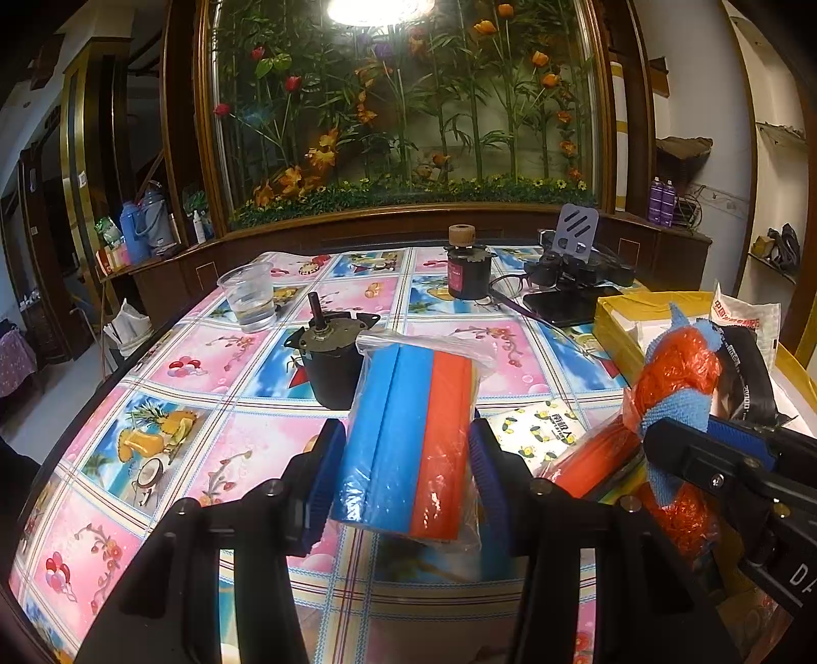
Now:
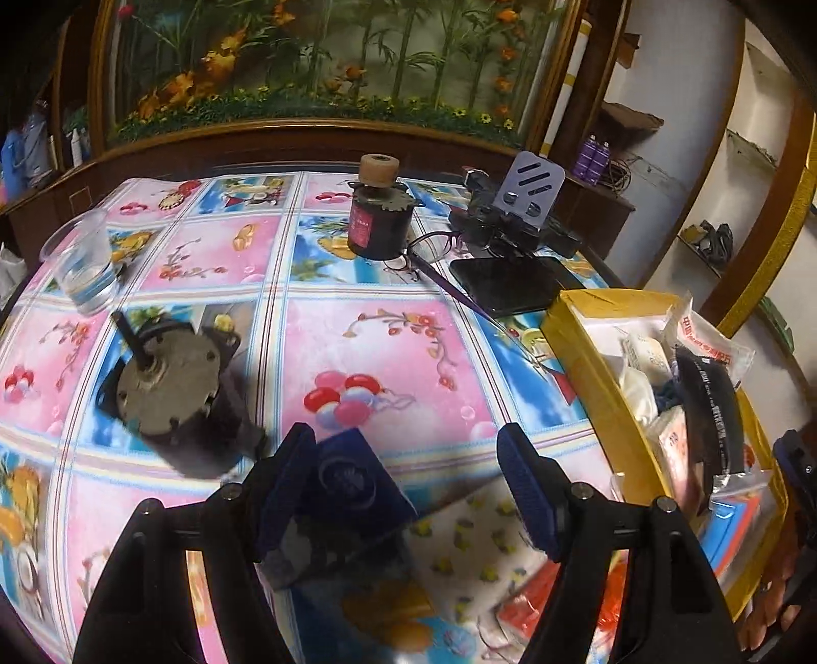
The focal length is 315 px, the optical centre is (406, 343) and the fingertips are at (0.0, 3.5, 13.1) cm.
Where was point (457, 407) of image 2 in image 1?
[520, 375]
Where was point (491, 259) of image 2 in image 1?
[557, 292]
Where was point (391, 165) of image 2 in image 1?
[469, 230]
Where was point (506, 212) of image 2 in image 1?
[562, 254]
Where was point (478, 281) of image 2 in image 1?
[541, 303]
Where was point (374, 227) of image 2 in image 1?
[464, 275]
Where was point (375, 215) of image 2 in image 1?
[464, 267]
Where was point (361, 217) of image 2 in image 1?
[454, 269]
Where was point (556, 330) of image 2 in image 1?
[605, 332]
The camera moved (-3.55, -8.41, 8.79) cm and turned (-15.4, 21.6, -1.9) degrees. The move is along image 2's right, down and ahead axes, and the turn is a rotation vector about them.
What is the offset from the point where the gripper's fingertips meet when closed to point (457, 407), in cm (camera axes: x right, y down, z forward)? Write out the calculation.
Match in image 1: (520, 375)
Lens distortion: small
With the camera's turn undone = (520, 375) rotated by (15.4, -21.6, 1.9) degrees = (397, 291)
Parallax in y = 291 - 407 = -116 px
Pixels from centre = 291 - 343 = -52 px
Depth = (focal length × move down - pixels from centre × move ahead) / parallax = (315 × (-8.41) - (-52) × 8.79) / (-116) = (-2649.15 - (-457.08)) / (-116) = -2192.07 / (-116) = 18.9 cm
Right of the camera = (x - centre x) × depth / focal length = (457 - 406) × 18.9 / 315 = 3.1 cm
Down from the camera = (y - centre y) × depth / focal length = (407 - 343) × 18.9 / 315 = 3.8 cm
Offset = (right, down, depth) - fingertips = (3.1, 3.8, 18.9) - (0.0, 3.5, 13.1) = (3.1, 0.3, 5.8) cm
Would the fingertips close on that exact spot? no
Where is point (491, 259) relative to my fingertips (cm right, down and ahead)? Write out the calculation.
Match in image 1: (557, 292)
Lens distortion: too large to triangulate
Depth ≈ 31.1 cm
Right of the camera ≈ 8.9 cm
Down from the camera ≈ -8.8 cm
Offset = (right, down, depth) - fingertips = (8.9, -8.8, 31.1) - (0.0, 3.5, 13.1) = (8.9, -12.3, 18.0) cm
Would the fingertips close on that exact spot? no
